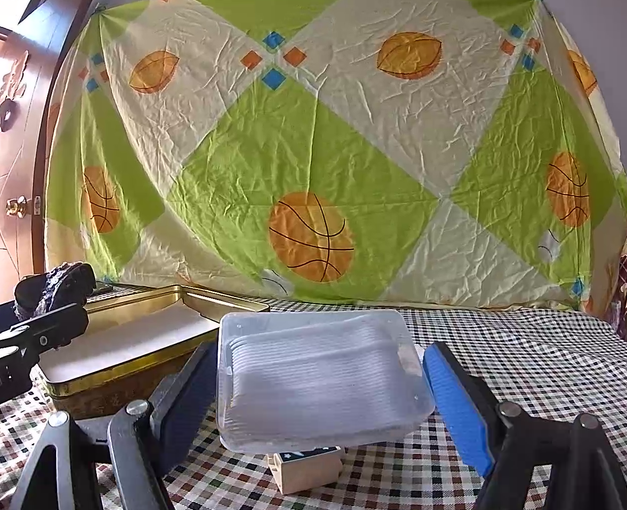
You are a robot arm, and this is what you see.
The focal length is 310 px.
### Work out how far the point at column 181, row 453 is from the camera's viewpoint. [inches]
Roughly 2.7 inches.

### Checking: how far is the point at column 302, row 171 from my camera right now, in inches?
About 21.1 inches from the camera.

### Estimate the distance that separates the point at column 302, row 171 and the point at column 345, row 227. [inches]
About 5.0 inches apart.

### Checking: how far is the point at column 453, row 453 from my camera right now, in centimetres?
About 17.3 centimetres.

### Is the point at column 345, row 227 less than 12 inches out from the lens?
No

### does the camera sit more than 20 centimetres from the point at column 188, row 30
Yes

